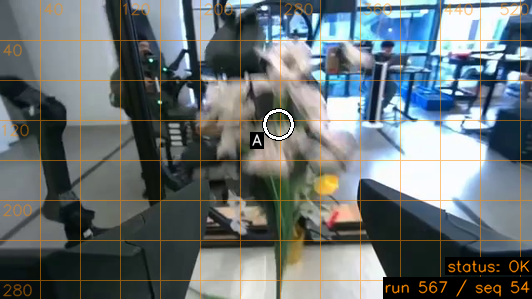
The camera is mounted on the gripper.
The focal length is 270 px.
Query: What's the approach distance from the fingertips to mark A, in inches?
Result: 5.5 in.
